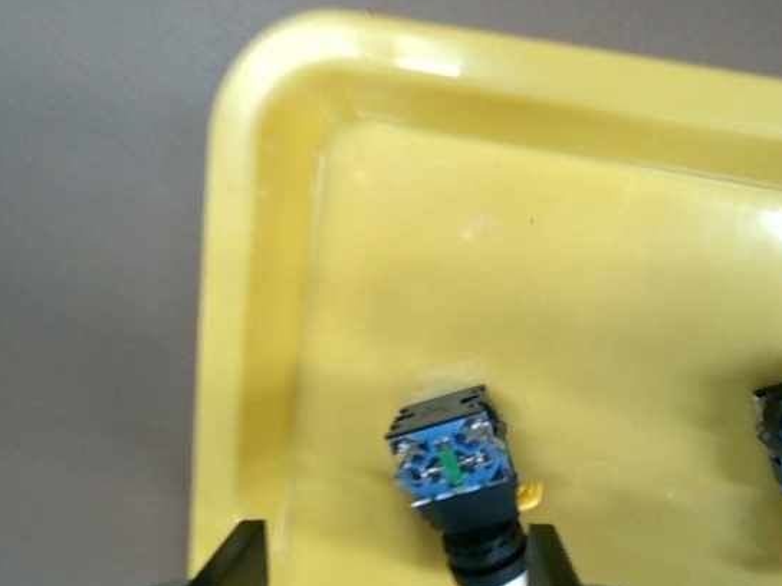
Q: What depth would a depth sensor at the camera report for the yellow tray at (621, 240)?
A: 183mm
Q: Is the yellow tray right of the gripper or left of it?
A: right
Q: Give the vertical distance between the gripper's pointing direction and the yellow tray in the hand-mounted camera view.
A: up 91mm
